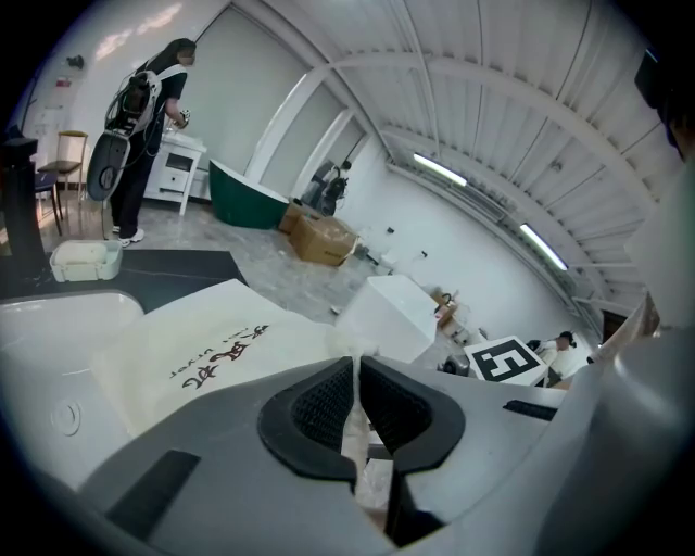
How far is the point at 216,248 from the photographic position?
4.461 feet

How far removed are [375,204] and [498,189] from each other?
3.281m

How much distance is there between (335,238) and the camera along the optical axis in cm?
237.9

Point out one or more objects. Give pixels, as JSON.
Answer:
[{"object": "bag", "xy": [350, 345]}]

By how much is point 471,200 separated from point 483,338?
3074mm

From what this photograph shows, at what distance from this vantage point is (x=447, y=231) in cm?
383.4

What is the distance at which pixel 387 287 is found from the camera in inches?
60.75

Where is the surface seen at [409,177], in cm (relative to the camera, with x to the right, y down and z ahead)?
(151.0, -272.5, 396.8)

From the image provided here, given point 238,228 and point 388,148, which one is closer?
point 238,228

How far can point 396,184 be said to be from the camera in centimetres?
435.5

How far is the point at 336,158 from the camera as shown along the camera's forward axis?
3119mm

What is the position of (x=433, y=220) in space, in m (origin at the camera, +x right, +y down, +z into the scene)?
(2.098, -1.495, 3.994)

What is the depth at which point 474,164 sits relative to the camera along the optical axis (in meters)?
2.172

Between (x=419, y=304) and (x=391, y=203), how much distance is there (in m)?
3.723

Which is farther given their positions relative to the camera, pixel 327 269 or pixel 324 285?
pixel 327 269

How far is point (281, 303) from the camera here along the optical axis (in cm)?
137.8

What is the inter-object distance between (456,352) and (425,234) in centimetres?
297.0

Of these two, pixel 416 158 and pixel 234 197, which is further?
pixel 416 158
